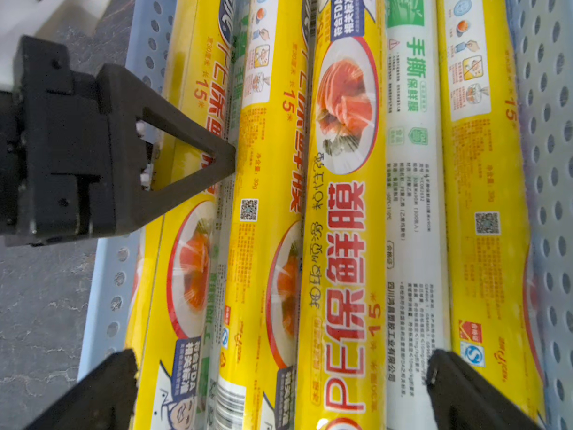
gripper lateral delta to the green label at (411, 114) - right 74 mm
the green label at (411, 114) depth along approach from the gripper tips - 116 mm
